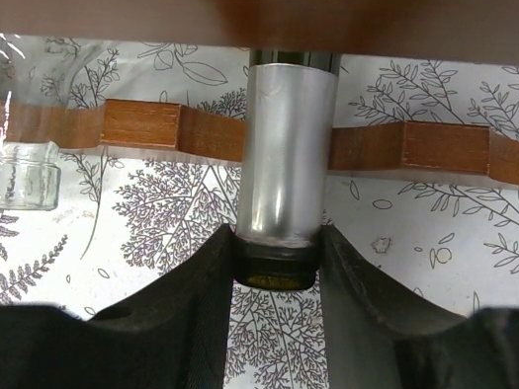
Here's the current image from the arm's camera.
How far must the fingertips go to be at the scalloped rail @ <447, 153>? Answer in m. 0.061 metres
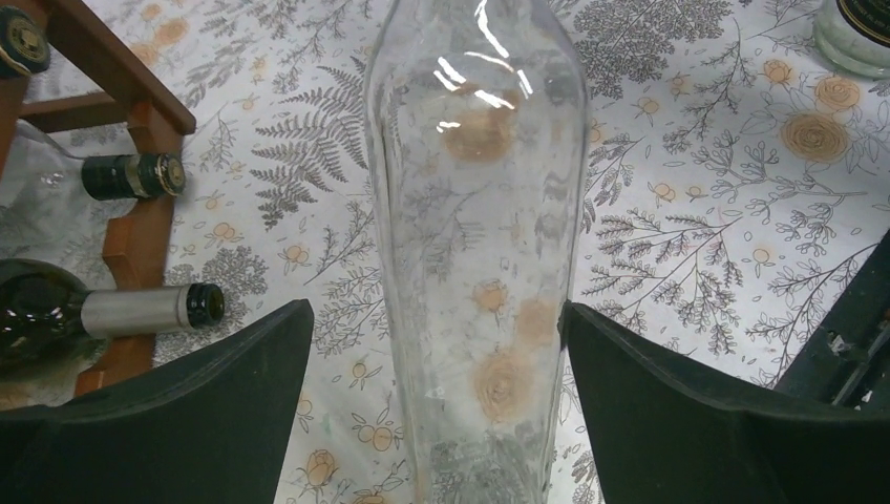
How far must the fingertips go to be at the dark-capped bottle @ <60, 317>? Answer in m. 0.243 metres
